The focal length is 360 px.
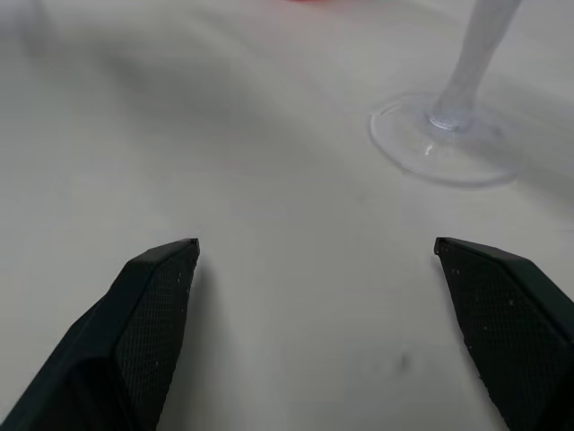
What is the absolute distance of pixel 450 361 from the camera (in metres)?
0.09

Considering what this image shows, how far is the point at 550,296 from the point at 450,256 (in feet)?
0.10

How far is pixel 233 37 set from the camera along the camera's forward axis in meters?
0.27

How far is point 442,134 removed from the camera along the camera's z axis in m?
0.19

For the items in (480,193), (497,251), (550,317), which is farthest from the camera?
(480,193)

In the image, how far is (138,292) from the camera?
0.217 feet

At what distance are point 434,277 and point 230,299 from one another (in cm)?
6.6

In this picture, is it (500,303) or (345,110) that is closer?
(500,303)

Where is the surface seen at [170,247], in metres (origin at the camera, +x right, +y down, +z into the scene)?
(-0.028, 0.008, 0.088)

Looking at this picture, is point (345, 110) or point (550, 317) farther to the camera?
point (345, 110)

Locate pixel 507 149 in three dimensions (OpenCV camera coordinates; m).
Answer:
(0.115, -0.034, 0.180)

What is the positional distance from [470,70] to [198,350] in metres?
0.16

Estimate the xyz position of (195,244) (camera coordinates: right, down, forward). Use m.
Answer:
(-0.024, 0.008, 0.097)

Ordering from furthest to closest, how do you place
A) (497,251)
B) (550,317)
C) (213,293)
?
(213,293) > (497,251) > (550,317)

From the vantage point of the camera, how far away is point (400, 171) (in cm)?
16.7

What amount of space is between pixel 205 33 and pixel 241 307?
239 mm

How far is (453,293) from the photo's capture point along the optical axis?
93 mm

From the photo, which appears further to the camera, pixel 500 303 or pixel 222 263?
pixel 222 263

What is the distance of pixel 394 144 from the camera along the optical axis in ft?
0.59

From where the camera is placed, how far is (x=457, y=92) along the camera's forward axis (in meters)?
0.17

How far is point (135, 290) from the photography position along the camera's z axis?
0.219 feet

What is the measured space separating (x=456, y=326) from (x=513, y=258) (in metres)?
0.03

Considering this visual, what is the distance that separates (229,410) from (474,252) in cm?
7.3
